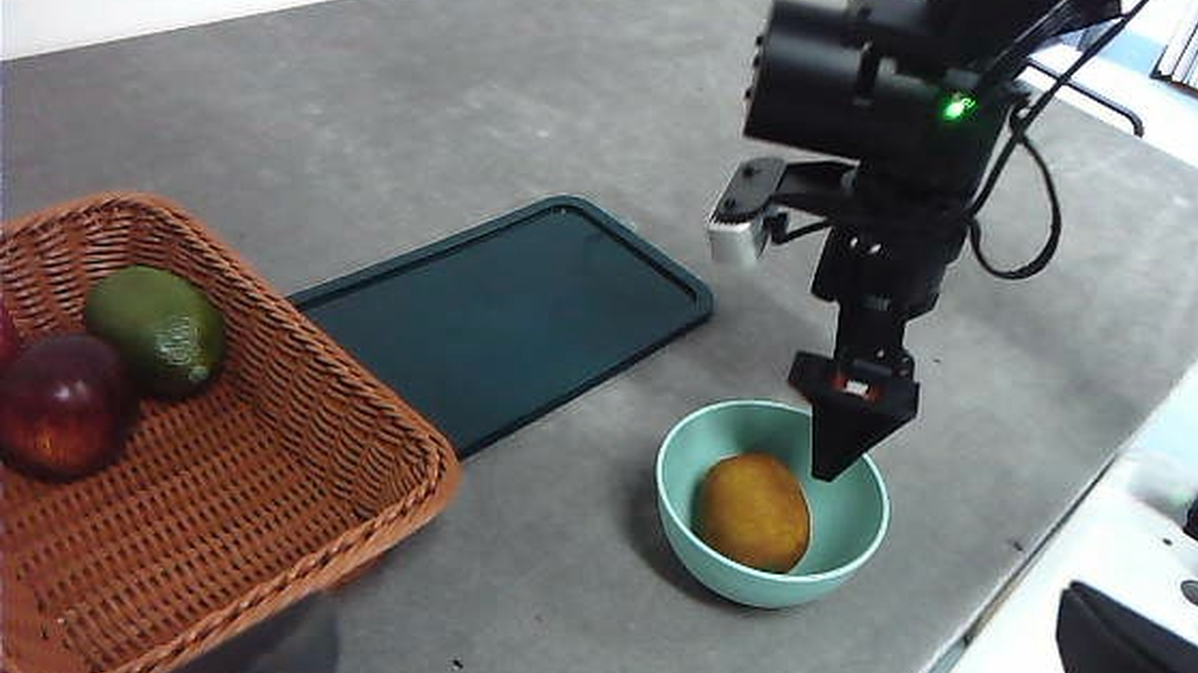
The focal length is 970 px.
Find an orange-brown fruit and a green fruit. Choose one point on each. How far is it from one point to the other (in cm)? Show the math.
Orange-brown fruit: pixel (753, 511), depth: about 48.6 cm
Green fruit: pixel (153, 328), depth: about 48.1 cm
Gap in the image plane: about 30.9 cm
Depth gap = 48.6 - 48.1 = 0.5 cm
Distance = sqrt(gap in the image plane^2 + depth gap^2) = sqrt(30.9^2 + 0.5^2) = 30.9 cm
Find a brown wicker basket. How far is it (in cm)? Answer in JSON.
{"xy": [256, 509], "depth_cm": 47.4}
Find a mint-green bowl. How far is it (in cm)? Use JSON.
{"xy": [751, 594], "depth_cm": 47.0}
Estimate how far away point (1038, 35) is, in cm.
37.8
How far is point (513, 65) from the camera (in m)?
0.88
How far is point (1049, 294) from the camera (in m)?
0.77
